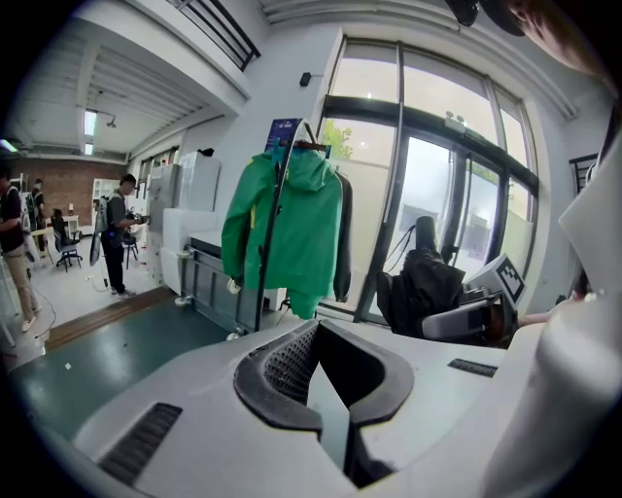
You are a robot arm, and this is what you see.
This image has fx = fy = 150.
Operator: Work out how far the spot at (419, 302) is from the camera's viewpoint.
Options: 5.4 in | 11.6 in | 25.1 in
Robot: 5.4 in
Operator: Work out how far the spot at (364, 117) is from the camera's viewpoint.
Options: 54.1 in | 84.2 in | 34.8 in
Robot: 54.1 in
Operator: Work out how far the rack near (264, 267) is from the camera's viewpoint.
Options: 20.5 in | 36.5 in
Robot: 20.5 in
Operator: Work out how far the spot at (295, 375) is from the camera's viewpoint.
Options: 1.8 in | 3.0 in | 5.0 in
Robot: 3.0 in
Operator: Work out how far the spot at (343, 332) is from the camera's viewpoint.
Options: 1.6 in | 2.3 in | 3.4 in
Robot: 3.4 in
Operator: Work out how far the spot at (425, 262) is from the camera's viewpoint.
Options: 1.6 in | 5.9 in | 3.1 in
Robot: 5.9 in
